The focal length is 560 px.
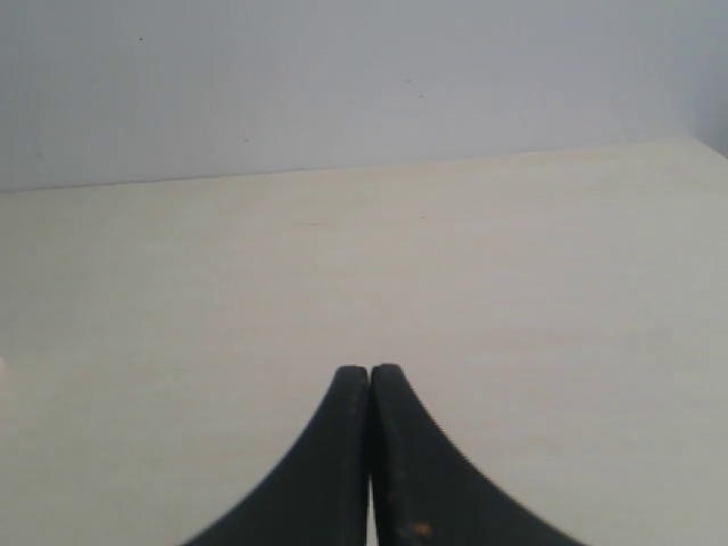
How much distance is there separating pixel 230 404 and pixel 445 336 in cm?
16.0

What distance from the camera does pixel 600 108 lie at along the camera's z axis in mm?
672

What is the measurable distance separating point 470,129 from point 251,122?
0.862ft

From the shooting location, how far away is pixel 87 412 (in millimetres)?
372

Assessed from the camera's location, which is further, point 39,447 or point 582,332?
point 582,332

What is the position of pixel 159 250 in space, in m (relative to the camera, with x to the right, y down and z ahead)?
(-0.195, -0.001, 0.541)

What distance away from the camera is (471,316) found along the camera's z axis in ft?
1.420

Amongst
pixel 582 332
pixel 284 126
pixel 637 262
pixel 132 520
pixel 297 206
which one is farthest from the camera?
pixel 284 126

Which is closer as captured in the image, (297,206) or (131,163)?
(297,206)

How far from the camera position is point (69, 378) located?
15.70 inches

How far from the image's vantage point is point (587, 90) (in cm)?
66.0

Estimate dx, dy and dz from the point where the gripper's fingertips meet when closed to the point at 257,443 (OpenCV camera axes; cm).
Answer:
(-6.6, 8.3, 22.4)

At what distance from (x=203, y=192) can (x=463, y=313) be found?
0.356 metres

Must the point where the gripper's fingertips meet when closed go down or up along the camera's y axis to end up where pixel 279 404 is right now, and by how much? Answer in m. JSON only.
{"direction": "down", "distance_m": 0.066}

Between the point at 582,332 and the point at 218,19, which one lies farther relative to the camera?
the point at 218,19

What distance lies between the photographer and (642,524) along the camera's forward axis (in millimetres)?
288

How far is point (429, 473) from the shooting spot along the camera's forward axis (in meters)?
0.076

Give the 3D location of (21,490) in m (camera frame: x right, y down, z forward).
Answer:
(-0.196, 0.137, 0.324)

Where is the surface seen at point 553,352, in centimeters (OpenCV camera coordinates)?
(13.4, 7.1, 39.6)

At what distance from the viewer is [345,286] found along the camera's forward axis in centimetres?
47.6

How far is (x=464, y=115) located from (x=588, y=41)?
15.4cm

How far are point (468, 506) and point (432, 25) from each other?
619mm

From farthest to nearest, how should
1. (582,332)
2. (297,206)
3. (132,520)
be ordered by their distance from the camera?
(297,206), (582,332), (132,520)

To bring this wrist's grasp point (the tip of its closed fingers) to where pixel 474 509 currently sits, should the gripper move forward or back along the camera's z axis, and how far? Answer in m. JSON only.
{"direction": "back", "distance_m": 0.052}

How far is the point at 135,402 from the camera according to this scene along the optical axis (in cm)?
37.7

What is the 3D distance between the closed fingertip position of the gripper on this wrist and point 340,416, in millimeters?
28

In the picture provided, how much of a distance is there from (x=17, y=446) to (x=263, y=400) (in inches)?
5.98
